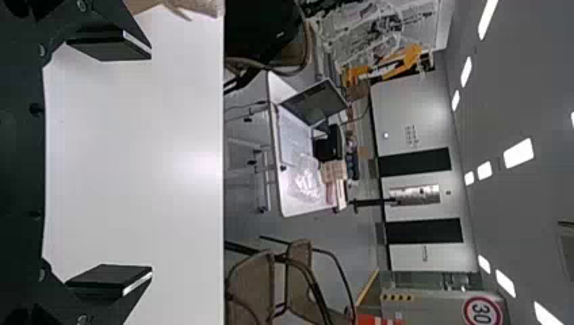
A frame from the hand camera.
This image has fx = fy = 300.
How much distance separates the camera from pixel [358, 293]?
17.5 ft.
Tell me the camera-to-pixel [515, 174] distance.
15.4 ft.
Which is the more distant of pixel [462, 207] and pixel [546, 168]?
Pixel [462, 207].
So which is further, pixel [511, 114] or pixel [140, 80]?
Pixel [511, 114].
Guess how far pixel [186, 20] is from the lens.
1.8 ft.
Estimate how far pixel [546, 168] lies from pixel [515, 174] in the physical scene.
3.8 ft.
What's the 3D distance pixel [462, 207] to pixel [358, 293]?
17.6 ft.
